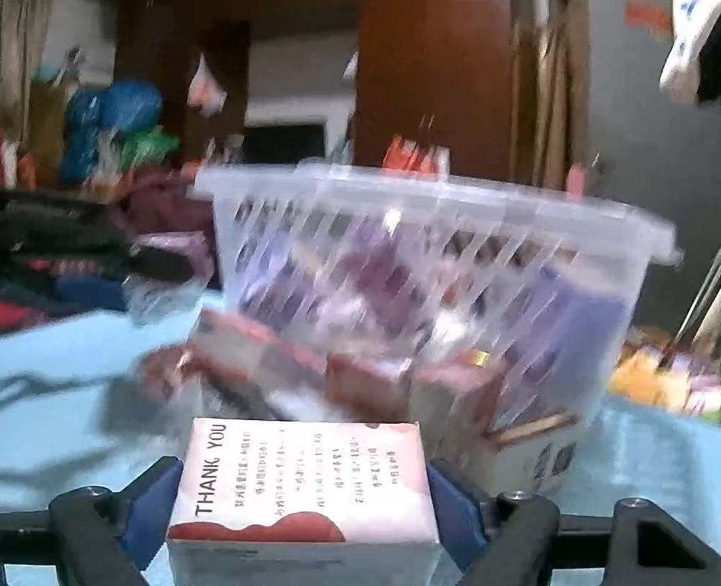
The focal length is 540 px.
Going straight from the basket at (426, 260) to the blue worktop at (709, 507) covers 20.2 cm.
The white box at (303, 499) and the spot at pixel (713, 356) are 170.9 cm apart.
The image puts the blue worktop at (709, 507) at a depth of 22.3 cm.
The depth offset of the spot at pixel (16, 122) relative to the white box at (303, 499) is 305.4 cm.
